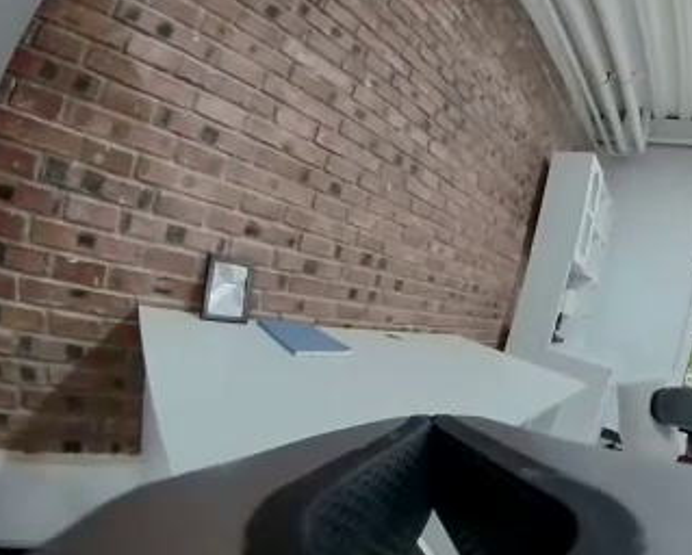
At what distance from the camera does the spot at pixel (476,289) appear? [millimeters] Its depth is about 1473 mm.
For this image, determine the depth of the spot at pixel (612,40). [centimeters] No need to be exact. About 112 cm.
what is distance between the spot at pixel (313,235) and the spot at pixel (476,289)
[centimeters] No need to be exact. I'd say 92 cm.
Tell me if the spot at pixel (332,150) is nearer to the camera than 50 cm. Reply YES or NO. NO.
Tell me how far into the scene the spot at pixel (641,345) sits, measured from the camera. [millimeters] Roughly 1912 mm.
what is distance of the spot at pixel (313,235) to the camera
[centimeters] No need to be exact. Close to 92 cm.
